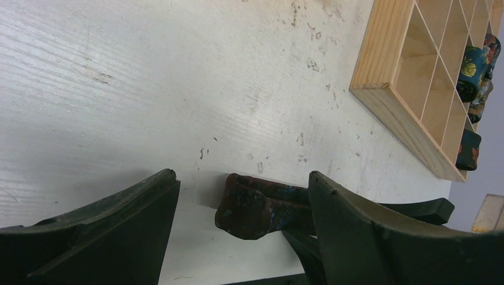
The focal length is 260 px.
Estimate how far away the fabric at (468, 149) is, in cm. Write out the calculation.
Actual size: about 7.7 cm
Endpoints: (465, 169), (472, 131)
Size in pixels = sqrt((472 - 465)^2 + (169 - 131)^2) = 39 px
Depth = focal length * actual size / size in pixels = 260 * 7.7 / 39 = 51.3 cm
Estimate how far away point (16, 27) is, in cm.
12.7
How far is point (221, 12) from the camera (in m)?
0.196
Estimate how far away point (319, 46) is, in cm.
27.3
